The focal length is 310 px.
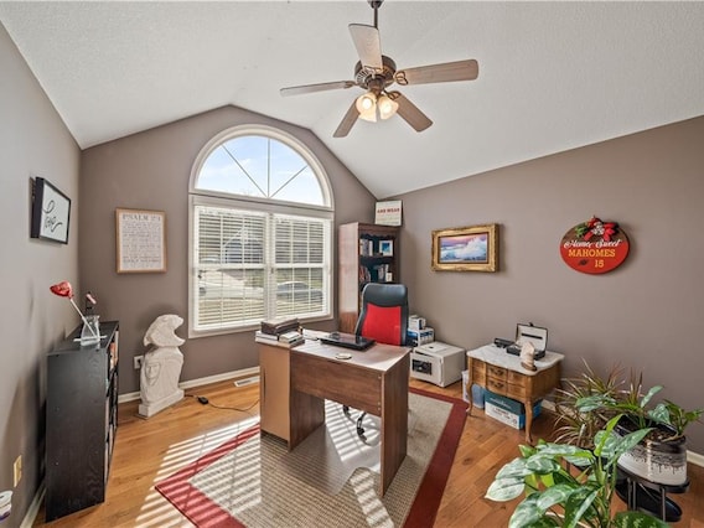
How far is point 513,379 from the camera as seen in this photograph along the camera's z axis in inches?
98.2

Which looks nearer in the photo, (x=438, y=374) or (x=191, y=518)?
(x=191, y=518)

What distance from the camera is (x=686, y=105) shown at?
2130 millimetres

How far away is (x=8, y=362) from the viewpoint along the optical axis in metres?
1.35

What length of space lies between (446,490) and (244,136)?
3793 mm

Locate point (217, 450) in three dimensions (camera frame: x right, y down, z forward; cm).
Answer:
(-97, 134, 219)

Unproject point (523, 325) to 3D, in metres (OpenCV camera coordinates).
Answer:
(1.66, 0.59, 3.01)

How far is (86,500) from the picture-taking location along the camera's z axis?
165 cm

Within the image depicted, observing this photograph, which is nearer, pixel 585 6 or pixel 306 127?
pixel 585 6

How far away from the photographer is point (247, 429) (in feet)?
8.09

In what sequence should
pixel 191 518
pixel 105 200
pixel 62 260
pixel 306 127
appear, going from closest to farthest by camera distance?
1. pixel 191 518
2. pixel 62 260
3. pixel 105 200
4. pixel 306 127

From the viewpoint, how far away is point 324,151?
4.16m

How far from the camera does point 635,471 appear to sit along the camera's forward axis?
147cm

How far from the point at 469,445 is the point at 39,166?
3.30m

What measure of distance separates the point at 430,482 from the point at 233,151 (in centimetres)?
359

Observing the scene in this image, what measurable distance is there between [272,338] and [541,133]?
284cm

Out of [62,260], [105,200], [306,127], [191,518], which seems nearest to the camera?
[191,518]

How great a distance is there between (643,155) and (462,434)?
2.57 metres

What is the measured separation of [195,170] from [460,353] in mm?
3509

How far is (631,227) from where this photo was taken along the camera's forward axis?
2.44 meters

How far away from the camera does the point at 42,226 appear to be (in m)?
1.69

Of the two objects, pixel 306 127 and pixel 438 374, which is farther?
pixel 306 127

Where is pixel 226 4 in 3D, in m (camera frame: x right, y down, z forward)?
(-0.70, -1.44, 1.69)
